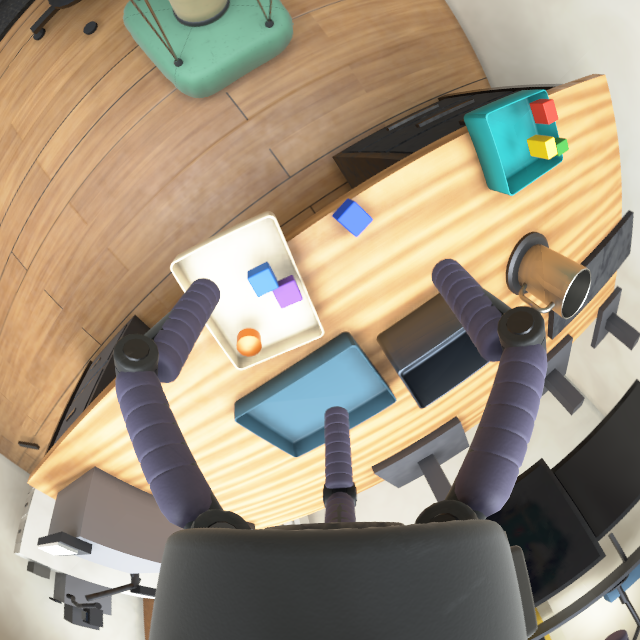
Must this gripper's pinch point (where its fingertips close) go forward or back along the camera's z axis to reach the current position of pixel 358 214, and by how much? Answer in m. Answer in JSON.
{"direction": "forward", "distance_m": 0.223}

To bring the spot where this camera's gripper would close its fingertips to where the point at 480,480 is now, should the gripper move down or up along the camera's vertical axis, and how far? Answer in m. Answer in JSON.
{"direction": "down", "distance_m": 0.026}

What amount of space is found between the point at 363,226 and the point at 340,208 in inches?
1.56

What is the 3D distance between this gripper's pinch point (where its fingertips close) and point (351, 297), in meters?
0.33

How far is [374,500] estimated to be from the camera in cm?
200.2

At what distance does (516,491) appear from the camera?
21.71 inches

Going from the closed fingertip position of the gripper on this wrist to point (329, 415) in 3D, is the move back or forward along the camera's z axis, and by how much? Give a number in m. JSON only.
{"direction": "forward", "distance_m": 0.026}

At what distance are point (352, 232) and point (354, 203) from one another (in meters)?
0.04

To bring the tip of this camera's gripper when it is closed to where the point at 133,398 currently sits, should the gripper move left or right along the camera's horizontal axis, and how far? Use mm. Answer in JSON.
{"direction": "left", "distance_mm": 51}

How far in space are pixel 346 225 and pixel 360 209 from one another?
2.8 centimetres

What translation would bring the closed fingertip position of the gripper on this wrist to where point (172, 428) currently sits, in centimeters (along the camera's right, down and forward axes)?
(-4.0, 2.0, -7.0)

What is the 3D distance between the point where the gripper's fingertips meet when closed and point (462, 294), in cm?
6.3

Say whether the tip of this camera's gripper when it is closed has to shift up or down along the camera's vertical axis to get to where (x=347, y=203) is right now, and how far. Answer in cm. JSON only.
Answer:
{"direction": "up", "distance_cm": 16.0}

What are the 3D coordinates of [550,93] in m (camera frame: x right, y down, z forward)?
(0.461, -0.453, 0.307)

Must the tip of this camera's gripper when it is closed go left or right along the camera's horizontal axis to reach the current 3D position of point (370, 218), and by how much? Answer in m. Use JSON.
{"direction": "right", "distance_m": 0.062}

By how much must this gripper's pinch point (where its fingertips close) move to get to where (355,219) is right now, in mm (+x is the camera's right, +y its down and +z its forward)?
(42, -137, 225)

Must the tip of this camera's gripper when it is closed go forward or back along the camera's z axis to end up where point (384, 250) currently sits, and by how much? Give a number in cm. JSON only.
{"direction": "forward", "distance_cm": 29.2}

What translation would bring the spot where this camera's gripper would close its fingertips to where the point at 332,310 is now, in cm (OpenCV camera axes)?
(1.6, -2.2, 32.8)

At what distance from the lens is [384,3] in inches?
24.43

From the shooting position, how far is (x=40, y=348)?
1.04 meters
